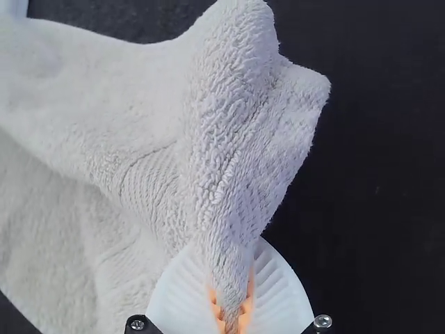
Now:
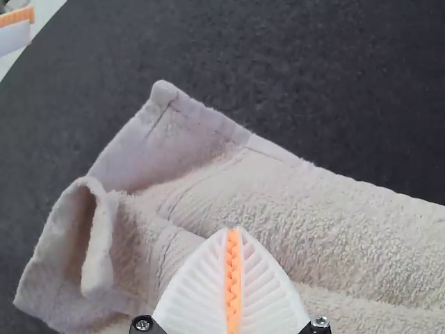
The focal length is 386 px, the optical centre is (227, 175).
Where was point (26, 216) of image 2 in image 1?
out of view
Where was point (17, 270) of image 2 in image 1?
out of view
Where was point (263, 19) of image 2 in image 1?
out of view
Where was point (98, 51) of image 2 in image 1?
out of view
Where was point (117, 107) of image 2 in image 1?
out of view
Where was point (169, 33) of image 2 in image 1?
out of view
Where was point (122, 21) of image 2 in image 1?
out of view
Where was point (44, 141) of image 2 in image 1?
out of view
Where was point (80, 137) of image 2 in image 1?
out of view
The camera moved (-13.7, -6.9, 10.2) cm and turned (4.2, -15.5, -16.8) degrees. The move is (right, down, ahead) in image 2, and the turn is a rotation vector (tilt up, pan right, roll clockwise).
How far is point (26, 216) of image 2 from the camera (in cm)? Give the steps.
Same point in image 1: out of view, so can't triangulate
Estimated depth ≈ 29.0 cm
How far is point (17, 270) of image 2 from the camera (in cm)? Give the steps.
Same point in image 1: out of view, so can't triangulate
Estimated depth ≈ 26.7 cm
